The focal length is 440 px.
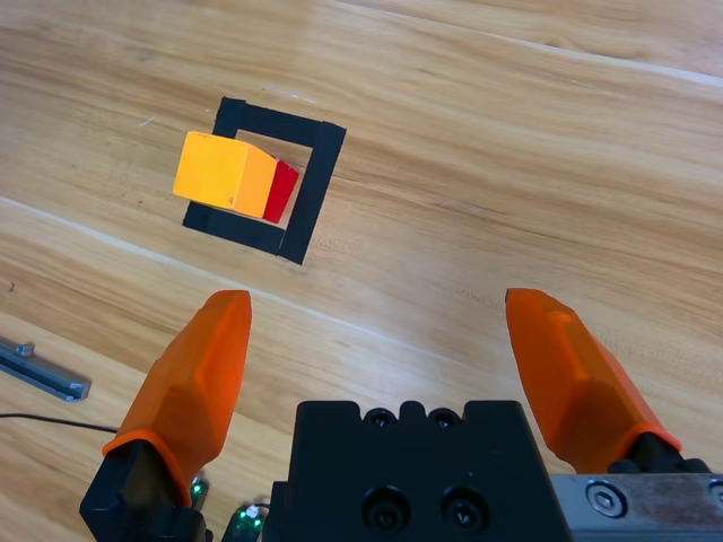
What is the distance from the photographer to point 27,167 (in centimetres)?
37.0

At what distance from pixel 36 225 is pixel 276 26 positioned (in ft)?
0.839

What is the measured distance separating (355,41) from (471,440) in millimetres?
313

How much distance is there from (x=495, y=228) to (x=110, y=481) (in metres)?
0.263

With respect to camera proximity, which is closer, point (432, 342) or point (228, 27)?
point (432, 342)

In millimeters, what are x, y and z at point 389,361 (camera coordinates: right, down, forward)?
(19, 56, 304)

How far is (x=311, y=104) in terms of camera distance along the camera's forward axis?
1.052ft

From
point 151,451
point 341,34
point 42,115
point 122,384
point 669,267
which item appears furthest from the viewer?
point 42,115

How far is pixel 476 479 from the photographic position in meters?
0.068

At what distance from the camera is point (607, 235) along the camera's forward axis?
0.278 m

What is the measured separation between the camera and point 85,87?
0.361 metres

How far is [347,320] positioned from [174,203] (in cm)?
16.3

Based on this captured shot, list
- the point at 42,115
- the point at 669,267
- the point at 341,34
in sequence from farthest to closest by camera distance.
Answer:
the point at 42,115
the point at 341,34
the point at 669,267

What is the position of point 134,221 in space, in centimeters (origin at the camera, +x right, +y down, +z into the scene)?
(-17.9, -4.6, 34.8)

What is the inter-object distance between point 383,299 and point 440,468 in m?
0.237

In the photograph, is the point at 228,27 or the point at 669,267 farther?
the point at 228,27

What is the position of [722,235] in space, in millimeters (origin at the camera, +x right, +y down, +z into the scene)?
(219, -27, 265)

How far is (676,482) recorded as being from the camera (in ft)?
0.244

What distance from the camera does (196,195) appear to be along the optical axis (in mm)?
249

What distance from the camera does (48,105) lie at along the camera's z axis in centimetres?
36.8

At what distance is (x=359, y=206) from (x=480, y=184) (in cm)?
8.3

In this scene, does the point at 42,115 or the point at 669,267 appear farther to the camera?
the point at 42,115

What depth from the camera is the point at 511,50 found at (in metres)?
0.293
